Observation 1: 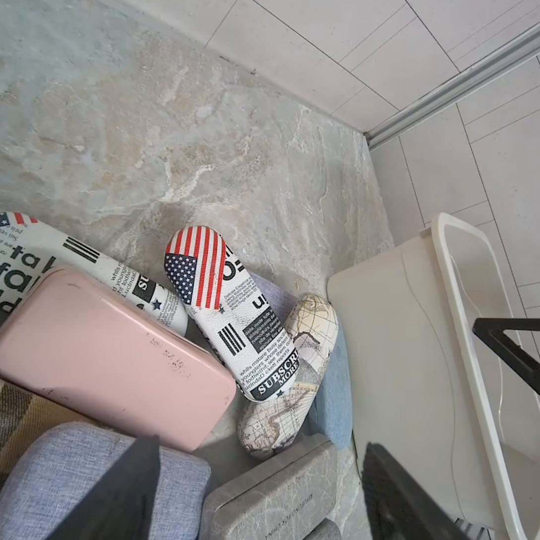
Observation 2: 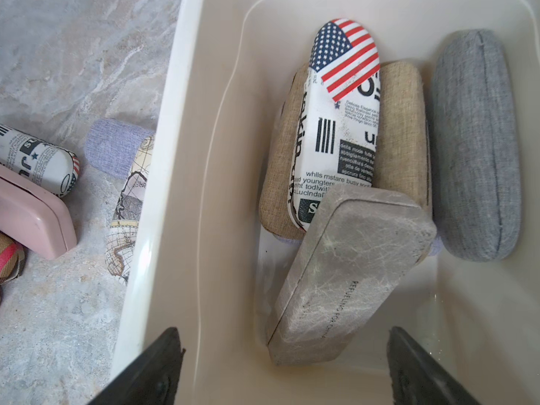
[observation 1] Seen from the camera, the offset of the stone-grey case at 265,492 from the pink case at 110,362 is 10 centimeters right, 11 centimeters down and 4 centimeters forward.
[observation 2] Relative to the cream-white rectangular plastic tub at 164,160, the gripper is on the right.
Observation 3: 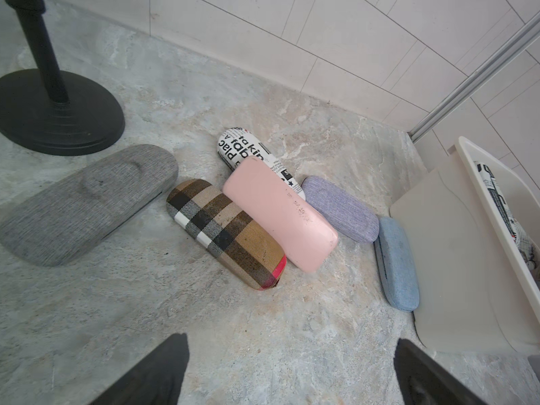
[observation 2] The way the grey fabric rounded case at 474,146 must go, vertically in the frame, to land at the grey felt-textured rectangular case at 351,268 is down.
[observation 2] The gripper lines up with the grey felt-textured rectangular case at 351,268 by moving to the right.
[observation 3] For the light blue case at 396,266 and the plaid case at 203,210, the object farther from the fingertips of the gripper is the light blue case.
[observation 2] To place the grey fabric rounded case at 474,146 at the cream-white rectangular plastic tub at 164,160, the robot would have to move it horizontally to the left in the image.
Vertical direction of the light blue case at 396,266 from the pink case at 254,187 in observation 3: down
